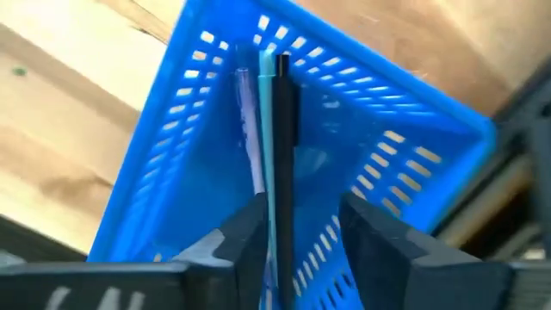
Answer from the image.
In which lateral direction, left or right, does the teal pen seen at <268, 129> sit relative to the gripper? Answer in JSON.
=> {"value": "left"}
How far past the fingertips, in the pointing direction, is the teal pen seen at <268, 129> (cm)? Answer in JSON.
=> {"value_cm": 2.3}
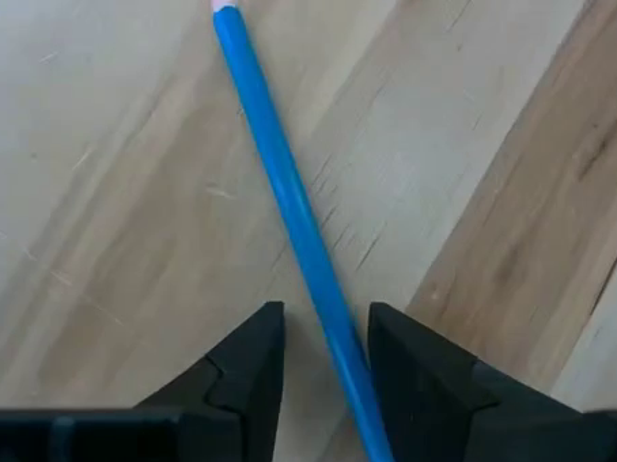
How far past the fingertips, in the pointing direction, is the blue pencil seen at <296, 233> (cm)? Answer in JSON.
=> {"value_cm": 0.5}
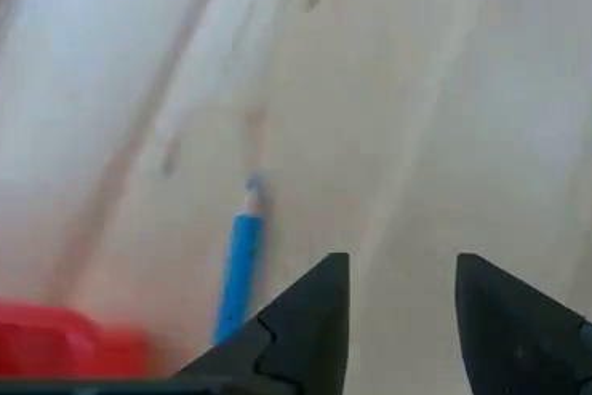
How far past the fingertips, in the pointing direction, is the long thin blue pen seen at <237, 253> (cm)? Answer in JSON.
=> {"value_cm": 5.7}
